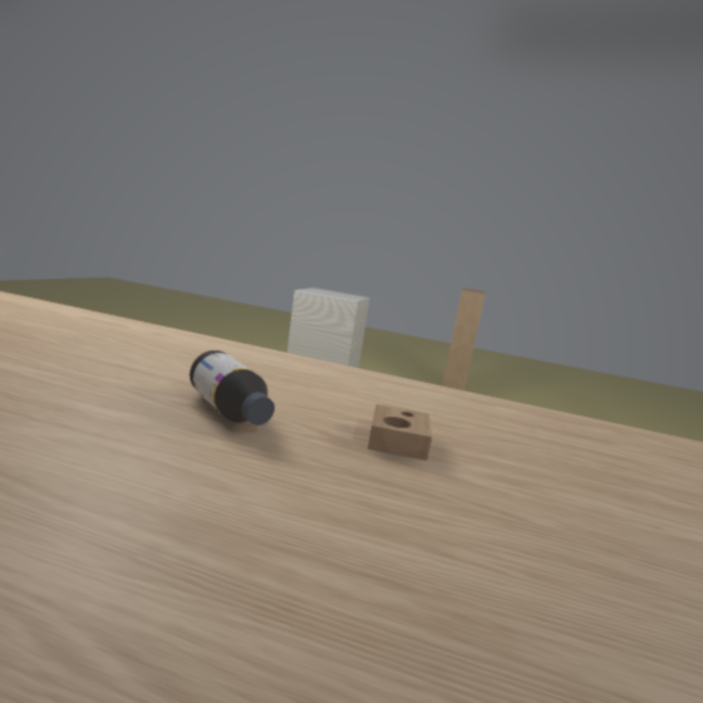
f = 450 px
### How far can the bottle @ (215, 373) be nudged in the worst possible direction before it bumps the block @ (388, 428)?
9.9 cm

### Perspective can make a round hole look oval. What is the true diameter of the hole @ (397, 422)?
3.1 cm

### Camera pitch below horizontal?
13 degrees

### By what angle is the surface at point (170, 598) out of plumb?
90 degrees

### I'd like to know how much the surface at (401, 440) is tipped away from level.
90 degrees

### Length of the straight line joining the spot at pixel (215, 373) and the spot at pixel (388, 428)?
19.2 cm

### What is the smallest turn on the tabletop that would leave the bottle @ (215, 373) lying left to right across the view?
52 degrees

